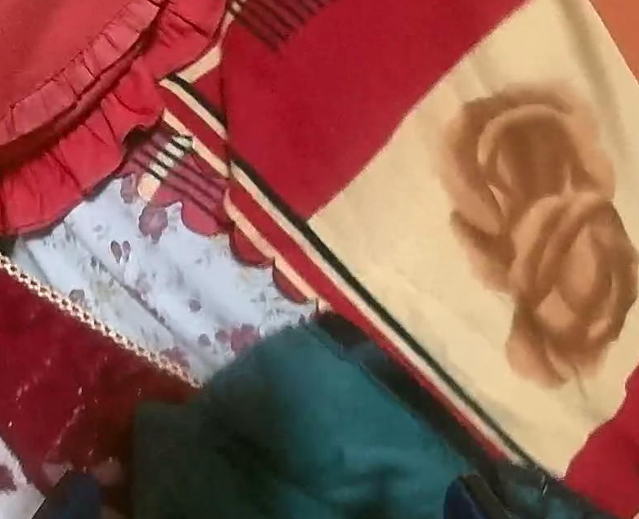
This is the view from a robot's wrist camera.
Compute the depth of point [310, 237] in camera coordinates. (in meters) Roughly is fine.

0.31 m or so.

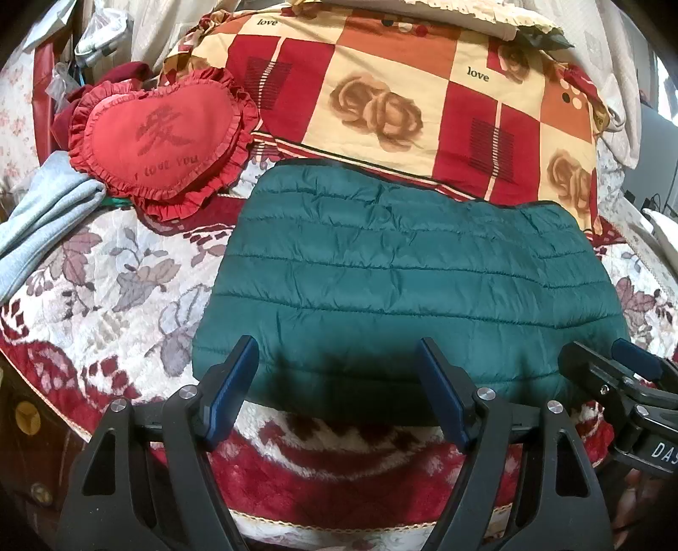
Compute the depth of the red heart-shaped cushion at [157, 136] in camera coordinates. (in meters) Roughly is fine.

0.38 m or so.

